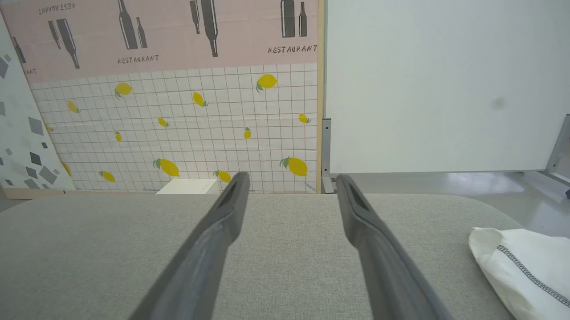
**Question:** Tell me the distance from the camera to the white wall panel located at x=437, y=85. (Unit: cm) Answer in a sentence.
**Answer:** From where the picture was taken, the white wall panel located at x=437, y=85 is about 89.7 cm away.

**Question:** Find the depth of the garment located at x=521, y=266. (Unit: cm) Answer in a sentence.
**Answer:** The distance between the lens and the garment located at x=521, y=266 is 21.7 cm.

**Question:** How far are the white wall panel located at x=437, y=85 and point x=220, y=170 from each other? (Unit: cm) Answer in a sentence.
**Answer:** Taking depth into account, the white wall panel located at x=437, y=85 and point x=220, y=170 are 98.8 cm apart.

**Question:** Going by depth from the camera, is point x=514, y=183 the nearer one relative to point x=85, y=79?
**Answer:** No.

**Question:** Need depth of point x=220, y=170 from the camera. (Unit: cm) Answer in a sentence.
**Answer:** Point x=220, y=170 appears at a camera distance of 98.4 cm.

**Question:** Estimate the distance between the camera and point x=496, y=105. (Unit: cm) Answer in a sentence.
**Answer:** The depth at point x=496, y=105 is 90.6 cm.

